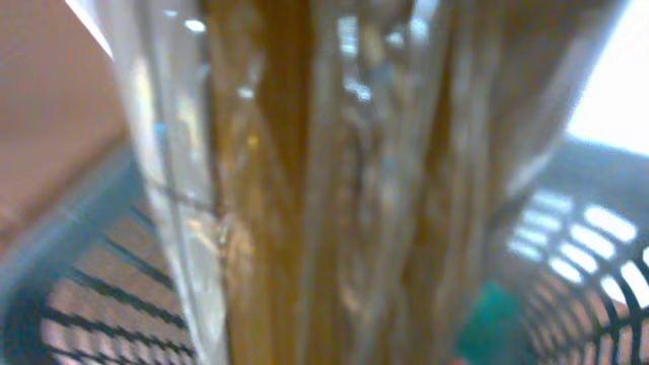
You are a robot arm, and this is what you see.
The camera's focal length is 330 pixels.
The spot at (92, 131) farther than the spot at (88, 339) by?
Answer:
560 mm
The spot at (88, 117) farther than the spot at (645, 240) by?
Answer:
629 mm
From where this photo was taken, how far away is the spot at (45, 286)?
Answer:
277 mm
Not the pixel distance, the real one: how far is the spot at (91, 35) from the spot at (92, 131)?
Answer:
233 mm
